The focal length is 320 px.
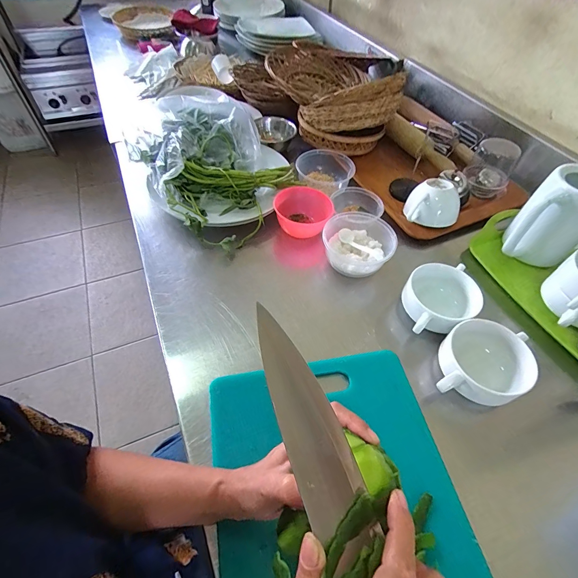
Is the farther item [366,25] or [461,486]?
[366,25]

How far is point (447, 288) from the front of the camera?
1.597ft

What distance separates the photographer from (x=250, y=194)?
0.584m

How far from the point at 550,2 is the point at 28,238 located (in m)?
2.170

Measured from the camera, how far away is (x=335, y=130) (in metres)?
0.677

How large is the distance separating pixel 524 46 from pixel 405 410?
773mm

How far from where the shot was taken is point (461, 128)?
0.760 metres

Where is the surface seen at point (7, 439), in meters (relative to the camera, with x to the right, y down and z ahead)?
(-0.208, 0.112, 0.238)

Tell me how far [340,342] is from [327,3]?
1.407 m

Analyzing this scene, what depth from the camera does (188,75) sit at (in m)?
0.944

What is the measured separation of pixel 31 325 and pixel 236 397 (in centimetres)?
147.1

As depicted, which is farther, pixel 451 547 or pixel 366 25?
pixel 366 25

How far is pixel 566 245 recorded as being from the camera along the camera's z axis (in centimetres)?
51.4

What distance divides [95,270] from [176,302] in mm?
1367

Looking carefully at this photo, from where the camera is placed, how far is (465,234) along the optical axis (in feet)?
1.967

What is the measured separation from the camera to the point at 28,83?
184.0 centimetres

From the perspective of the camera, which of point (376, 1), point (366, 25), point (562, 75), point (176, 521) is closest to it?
point (176, 521)

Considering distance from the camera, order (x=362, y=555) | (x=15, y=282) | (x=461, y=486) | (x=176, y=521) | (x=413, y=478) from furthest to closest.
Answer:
(x=15, y=282), (x=461, y=486), (x=413, y=478), (x=176, y=521), (x=362, y=555)

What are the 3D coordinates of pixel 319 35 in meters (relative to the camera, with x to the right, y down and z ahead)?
(0.106, -0.890, 1.132)

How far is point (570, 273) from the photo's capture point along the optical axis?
0.461 metres

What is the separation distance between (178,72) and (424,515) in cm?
111.3

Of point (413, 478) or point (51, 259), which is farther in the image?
point (51, 259)

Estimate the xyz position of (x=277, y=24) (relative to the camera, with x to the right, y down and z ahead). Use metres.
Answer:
(-0.043, -1.012, 1.234)
